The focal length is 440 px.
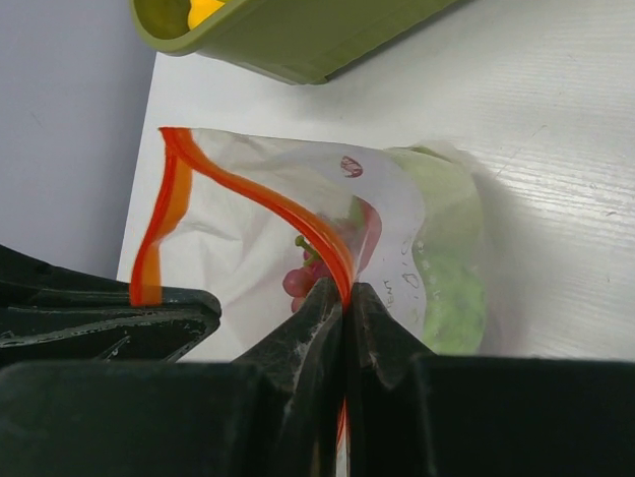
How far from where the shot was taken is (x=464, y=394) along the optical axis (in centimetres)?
3.2

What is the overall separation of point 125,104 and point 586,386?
2.349ft

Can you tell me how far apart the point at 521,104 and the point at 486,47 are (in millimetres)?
60

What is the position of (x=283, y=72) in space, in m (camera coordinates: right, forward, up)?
(-0.030, 0.399, 0.150)

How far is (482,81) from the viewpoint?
13.81 inches

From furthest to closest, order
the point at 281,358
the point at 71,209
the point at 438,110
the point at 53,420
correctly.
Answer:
the point at 71,209 > the point at 438,110 > the point at 281,358 > the point at 53,420

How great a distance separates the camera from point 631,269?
28.2 cm

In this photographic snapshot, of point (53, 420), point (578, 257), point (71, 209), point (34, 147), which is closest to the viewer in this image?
point (53, 420)

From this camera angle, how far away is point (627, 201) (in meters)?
0.285

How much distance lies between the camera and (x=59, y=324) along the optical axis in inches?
7.55

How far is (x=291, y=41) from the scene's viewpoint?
0.347 m

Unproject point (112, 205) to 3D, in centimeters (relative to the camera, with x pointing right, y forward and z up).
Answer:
(-30.5, 67.8, 4.9)

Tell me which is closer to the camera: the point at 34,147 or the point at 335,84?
the point at 335,84

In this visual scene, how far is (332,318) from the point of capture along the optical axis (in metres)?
0.109

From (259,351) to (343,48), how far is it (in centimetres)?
34.9

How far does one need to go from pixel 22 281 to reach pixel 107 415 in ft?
0.680

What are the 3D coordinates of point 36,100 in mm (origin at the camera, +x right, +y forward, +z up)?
(-351, 571, 173)

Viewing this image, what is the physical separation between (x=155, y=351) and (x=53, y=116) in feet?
1.670

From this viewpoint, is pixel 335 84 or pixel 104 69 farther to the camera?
pixel 104 69

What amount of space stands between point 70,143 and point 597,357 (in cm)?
65.5

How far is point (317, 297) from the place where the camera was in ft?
0.407

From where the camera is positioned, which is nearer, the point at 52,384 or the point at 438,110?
the point at 52,384

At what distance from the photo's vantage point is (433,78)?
378 millimetres
